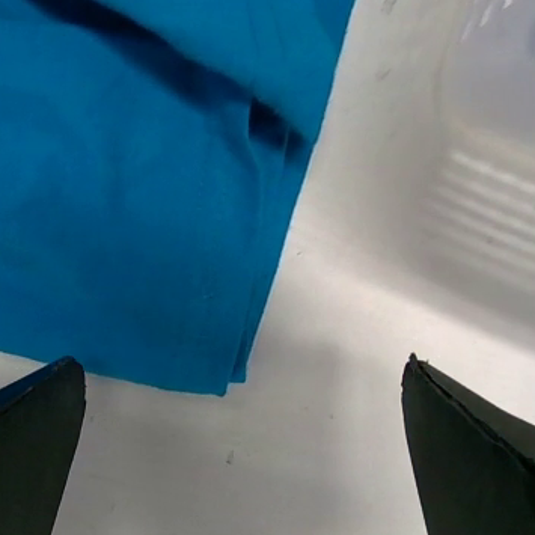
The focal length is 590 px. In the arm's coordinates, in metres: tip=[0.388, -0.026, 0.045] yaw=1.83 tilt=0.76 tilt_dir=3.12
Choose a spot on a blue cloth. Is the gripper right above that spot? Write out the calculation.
Blue cloth: at (50, 136)
Spot straight below the gripper: (218, 343)
Offset right in the picture ≈ -0.046 m
Offset up in the picture ≈ 0.060 m
Picture right, in the arm's axes = (cos(yaw), sin(yaw)) = (cos(1.83), sin(1.83)) = (-0.256, 0.967)
Picture up, in the arm's axes = (-sin(yaw), cos(yaw)) = (-0.967, -0.256)
Move = offset right × picture right + offset up × picture up = -0.046 × (-0.256, 0.967) + 0.060 × (-0.967, -0.256) = (-0.046, -0.060) m
Target = tip + move = (0.388, -0.026) + (-0.046, -0.060) = (0.342, -0.086) m
Distance to move = √((-0.046)² + (-0.060)²) = 0.076 m
Lined up (within 0.02 m)? 0.076 ≥ 0.02, so no
